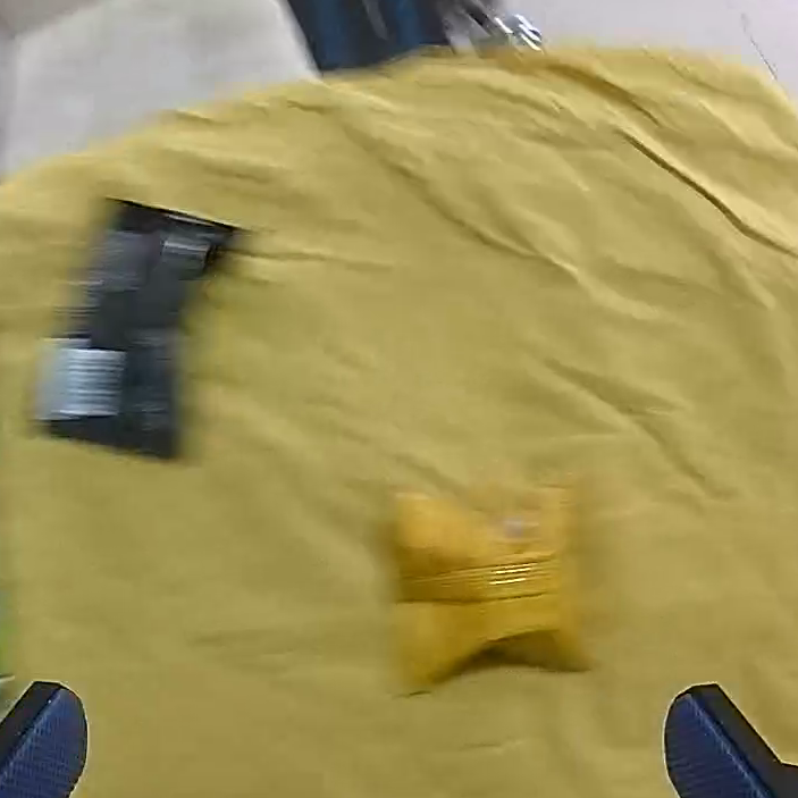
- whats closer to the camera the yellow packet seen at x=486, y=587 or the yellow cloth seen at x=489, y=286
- The yellow packet.
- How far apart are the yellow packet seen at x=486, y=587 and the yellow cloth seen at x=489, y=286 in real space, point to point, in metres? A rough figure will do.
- Somewhere around 0.14 metres.
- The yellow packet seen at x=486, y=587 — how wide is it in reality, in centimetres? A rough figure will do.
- Something like 8 centimetres.
